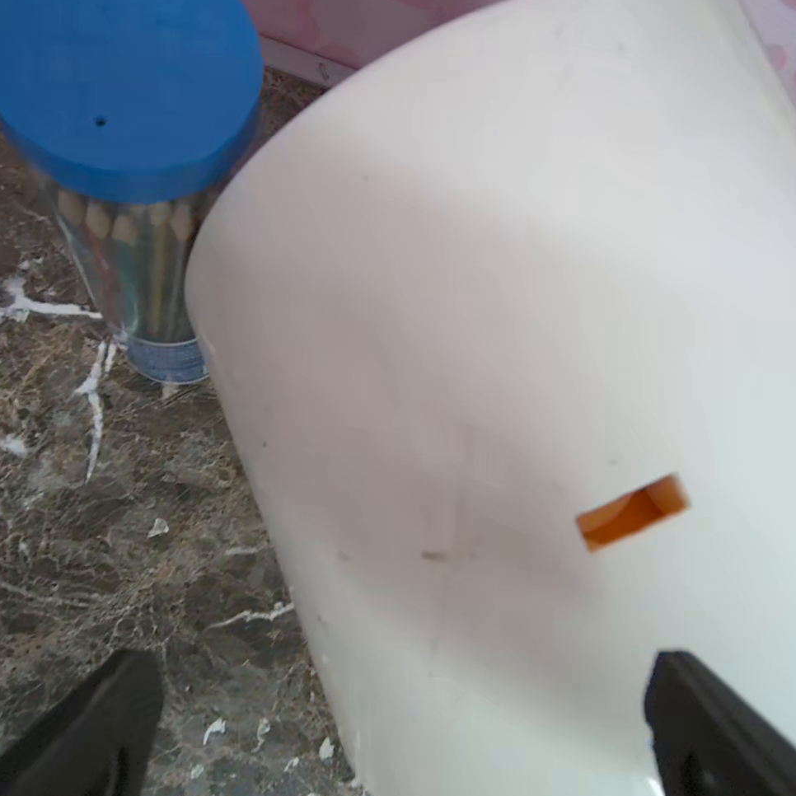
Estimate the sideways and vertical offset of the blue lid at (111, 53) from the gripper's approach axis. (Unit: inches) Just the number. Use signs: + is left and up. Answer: +2.9, +3.6
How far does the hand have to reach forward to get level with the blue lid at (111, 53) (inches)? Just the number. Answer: 3.7
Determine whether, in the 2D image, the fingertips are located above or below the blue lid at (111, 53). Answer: below
